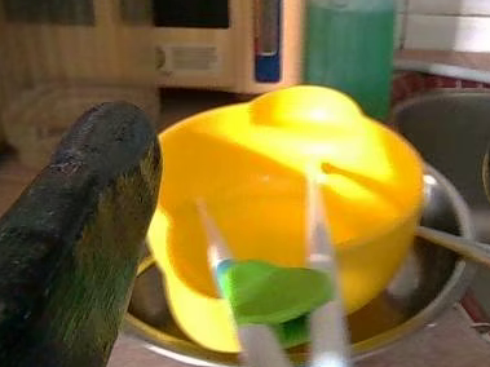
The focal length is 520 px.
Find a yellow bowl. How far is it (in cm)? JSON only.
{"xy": [239, 157], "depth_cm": 24.0}
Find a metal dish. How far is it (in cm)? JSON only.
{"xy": [432, 281], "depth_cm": 19.5}
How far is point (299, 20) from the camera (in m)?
0.333
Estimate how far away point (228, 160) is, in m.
0.236
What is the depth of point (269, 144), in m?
0.247
